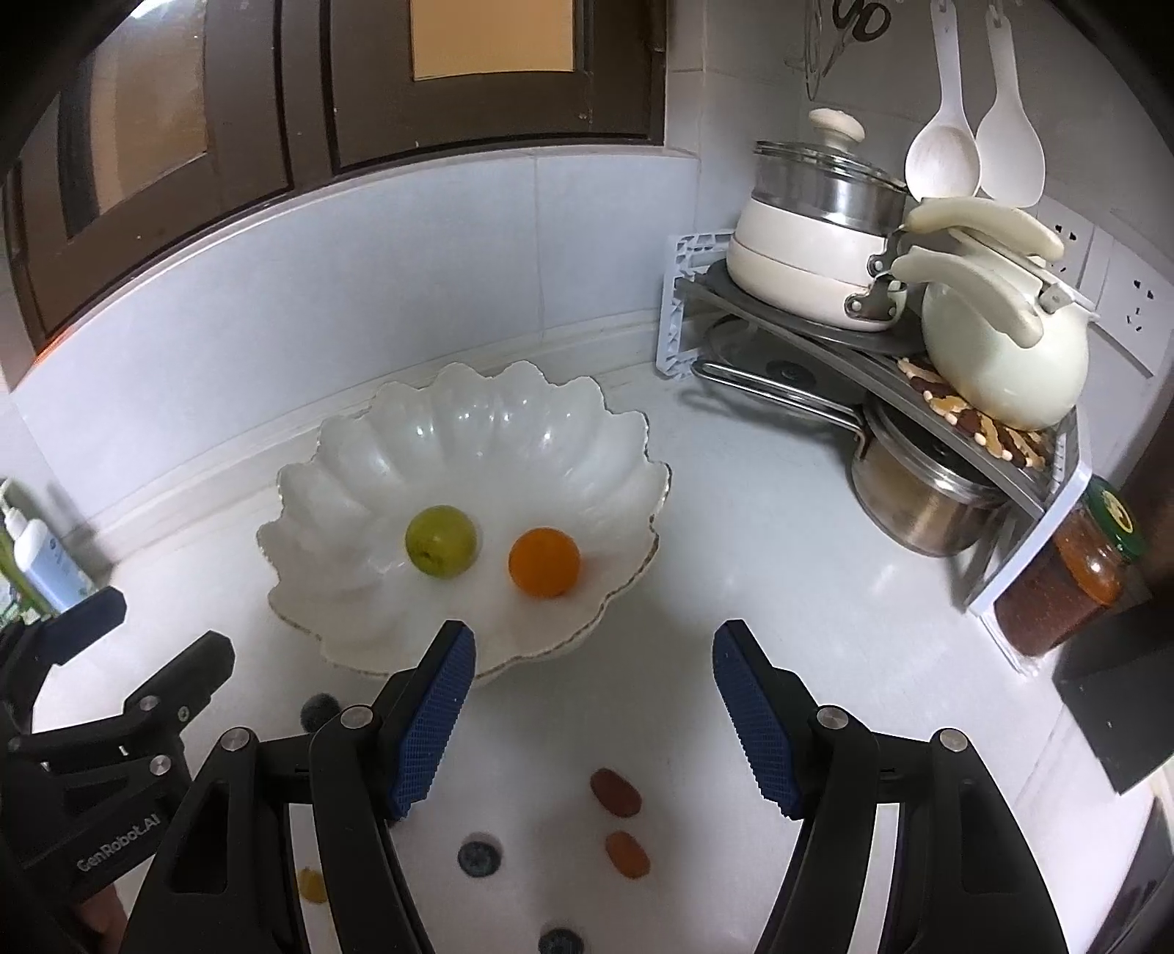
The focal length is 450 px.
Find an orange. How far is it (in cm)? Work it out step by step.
Pixel: (544, 558)
Endpoints: (508, 563), (580, 563)
Span in pixels = 580 - 508 = 72 px
Actual span ~ 4.5 cm
Distance from the camera = focal length * actual span / span in pixels = 450 * 4.5 / 72 = 28.1 cm
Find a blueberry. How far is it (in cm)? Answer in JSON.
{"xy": [320, 707], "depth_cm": 21.5}
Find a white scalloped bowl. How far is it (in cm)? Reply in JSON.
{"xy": [511, 448], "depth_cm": 37.7}
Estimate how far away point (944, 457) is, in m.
0.260
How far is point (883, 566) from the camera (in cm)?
31.4
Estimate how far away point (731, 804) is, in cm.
20.3
